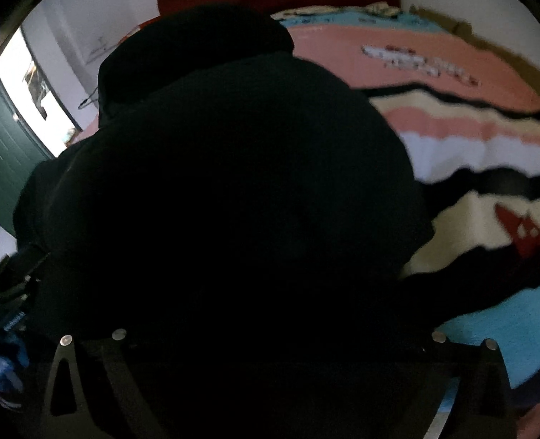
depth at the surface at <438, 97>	19.9 centimeters.
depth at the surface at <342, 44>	37.8 centimeters.
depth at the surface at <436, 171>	14.3 centimeters.
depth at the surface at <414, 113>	18.2 centimeters.
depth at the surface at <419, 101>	19.3 centimeters.
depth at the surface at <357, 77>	26.2 centimeters.
